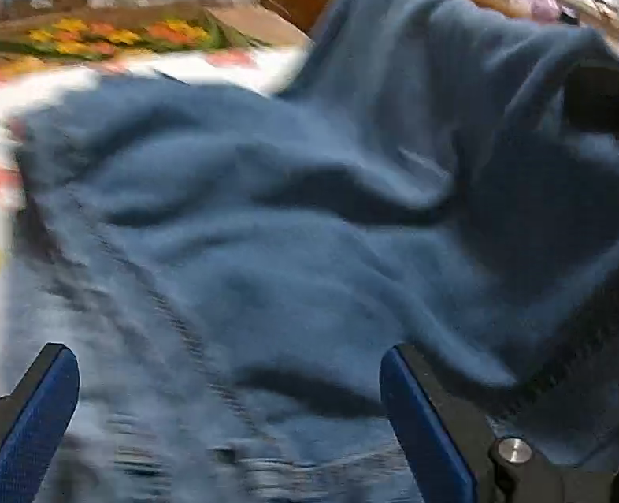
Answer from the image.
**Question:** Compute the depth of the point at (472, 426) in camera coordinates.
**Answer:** 7.8 cm.

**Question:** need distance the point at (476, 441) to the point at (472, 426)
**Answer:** 0.4 cm.

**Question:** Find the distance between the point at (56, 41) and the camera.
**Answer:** 95.2 cm.

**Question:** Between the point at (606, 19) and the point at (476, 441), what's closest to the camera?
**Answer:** The point at (476, 441).

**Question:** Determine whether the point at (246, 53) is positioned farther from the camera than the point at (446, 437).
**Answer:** Yes.

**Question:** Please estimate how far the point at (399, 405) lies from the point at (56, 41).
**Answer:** 116.8 cm.

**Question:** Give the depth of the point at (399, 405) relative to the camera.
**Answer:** 9.7 cm.

